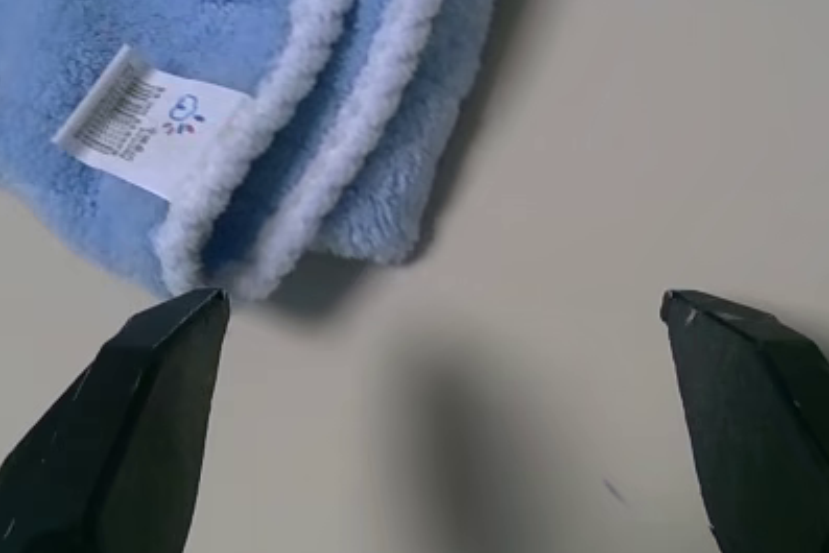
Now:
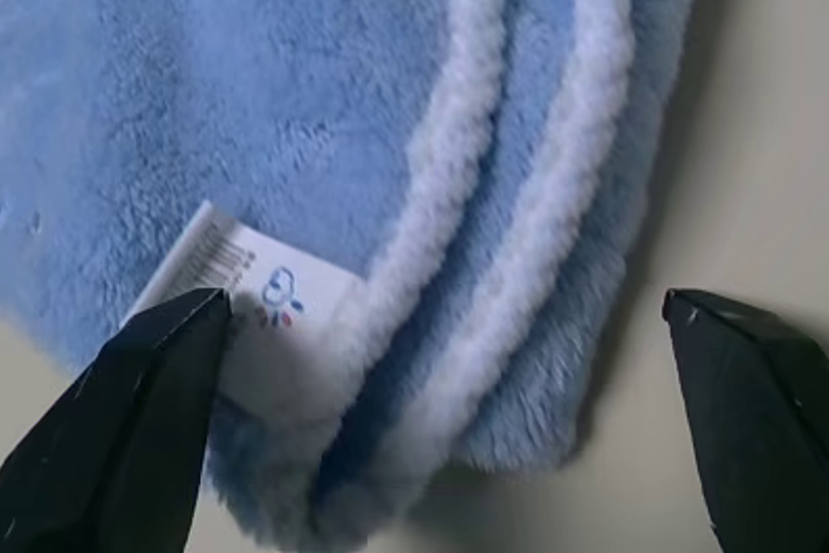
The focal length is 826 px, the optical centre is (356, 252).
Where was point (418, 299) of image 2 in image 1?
[294, 111]
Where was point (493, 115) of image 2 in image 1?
out of view
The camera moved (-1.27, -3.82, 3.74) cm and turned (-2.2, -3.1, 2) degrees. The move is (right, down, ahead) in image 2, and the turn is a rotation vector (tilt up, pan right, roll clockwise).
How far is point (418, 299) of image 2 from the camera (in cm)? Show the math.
Match in image 1: (294, 111)
Lens distortion: small
Corrected for the turn = (294, 111) rotated by (2.2, 3.1, -2) degrees = (333, 80)
Parallax in y = 80 − 299 = -219 px
Pixels from centre = 80 − 252 = -172 px
Depth = (focal length × move down − pixels from centre × move ahead) ÷ parallax = (826 × (-3.82) − (-172) × 3.74) ÷ (-219) = (-3155.32 − (-643.28)) ÷ (-219) = -2512.04 ÷ (-219) = 11.5 cm
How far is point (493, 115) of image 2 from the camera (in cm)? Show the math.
Match in image 1: out of view, so can't triangulate
Estimated depth ≈ 12.0 cm
